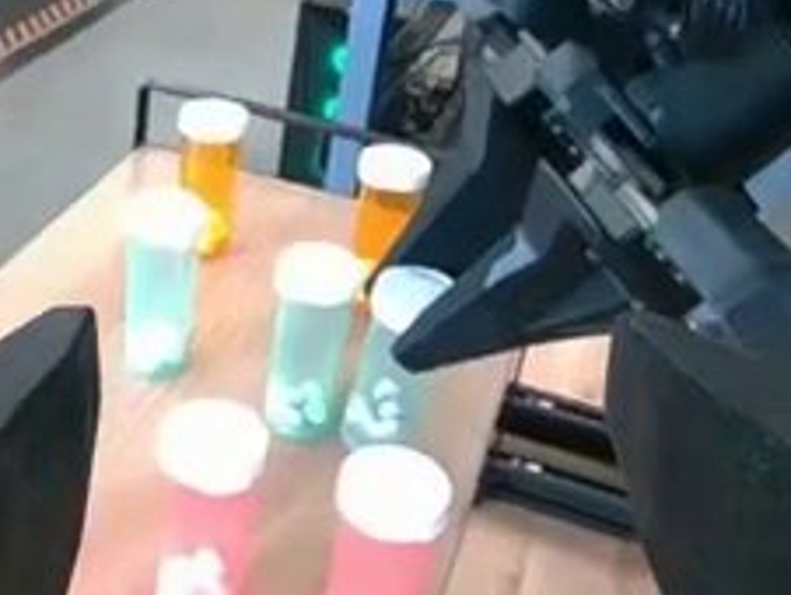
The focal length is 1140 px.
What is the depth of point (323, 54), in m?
2.17
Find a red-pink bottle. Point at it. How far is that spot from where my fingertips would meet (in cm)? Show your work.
Where the fingertips would meet: at (378, 368), depth ≈ 11.0 cm
Red-pink bottle: at (393, 488), depth ≈ 27.4 cm
Forward = object depth − fingertip depth = 27.4 − 11.0 = 16.4 cm
Right of the fingertips ≈ 1.9 cm
Down from the fingertips ≈ 5.8 cm
Total distance = √(forward² + right² + down²) = √(16.4² + 1.9² + 5.8²) = 17.5 cm
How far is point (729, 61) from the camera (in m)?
0.29
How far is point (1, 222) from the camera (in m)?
2.44
